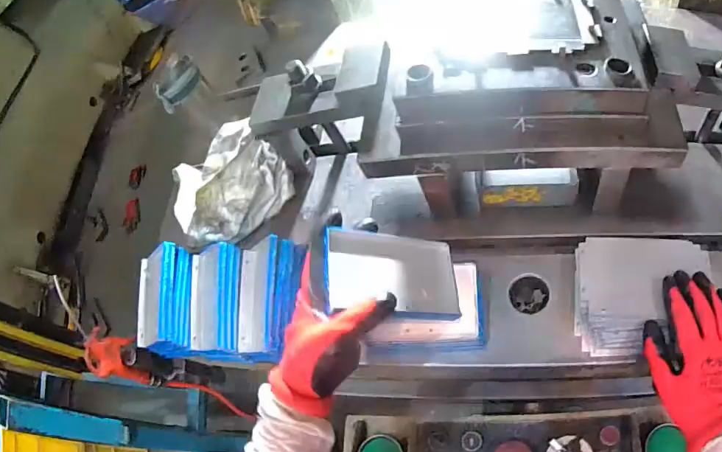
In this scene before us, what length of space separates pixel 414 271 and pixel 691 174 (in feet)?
1.276

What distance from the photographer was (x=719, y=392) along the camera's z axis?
295mm

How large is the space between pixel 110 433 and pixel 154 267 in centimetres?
25.1

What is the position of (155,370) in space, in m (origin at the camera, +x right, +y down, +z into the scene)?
(-0.337, 0.213, 0.644)

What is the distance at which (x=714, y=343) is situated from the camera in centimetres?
30.9

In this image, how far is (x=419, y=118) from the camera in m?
0.412

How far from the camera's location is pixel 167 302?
0.527m

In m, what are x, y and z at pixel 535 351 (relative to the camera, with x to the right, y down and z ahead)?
(0.182, 0.132, 0.439)

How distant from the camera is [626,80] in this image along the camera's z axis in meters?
0.331

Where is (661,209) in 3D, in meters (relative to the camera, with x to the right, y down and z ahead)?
(0.359, -0.029, 0.461)

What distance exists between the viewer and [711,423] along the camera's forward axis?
0.289 m

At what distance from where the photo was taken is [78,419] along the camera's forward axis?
1.740ft

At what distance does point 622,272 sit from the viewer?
1.336ft

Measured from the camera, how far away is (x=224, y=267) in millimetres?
533
